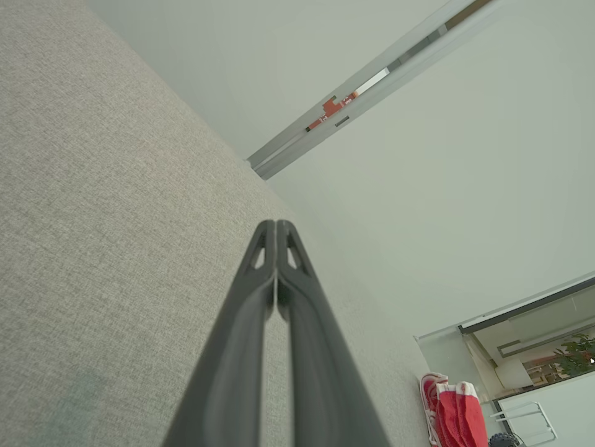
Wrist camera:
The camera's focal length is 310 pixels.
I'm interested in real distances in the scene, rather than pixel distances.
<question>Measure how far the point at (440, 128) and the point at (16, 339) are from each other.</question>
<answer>0.805 m</answer>
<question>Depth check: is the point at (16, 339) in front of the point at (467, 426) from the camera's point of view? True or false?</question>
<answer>True</answer>
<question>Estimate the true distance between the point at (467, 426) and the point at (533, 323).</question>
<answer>4.771 m</answer>
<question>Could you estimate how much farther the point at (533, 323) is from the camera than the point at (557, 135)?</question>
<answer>3.431 m</answer>
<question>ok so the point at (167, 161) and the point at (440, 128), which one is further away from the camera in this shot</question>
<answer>The point at (440, 128)</answer>
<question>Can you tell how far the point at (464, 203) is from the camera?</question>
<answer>0.864 m</answer>
